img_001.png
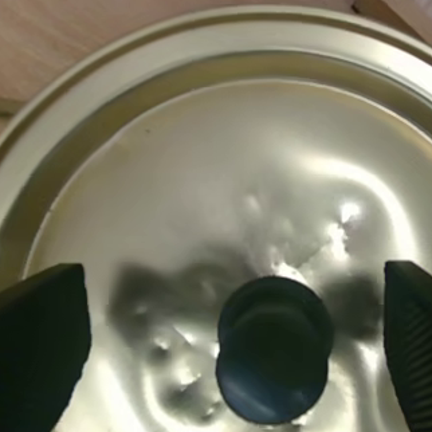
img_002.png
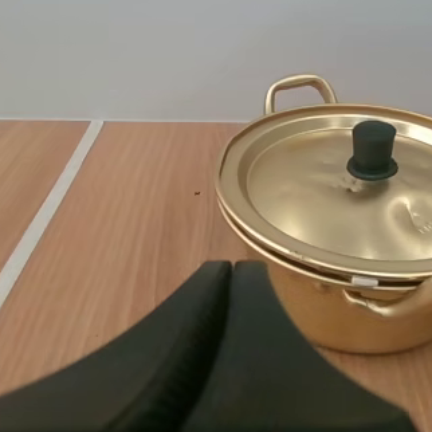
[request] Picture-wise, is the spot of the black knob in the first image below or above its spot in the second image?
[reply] below
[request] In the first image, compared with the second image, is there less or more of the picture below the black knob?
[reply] less
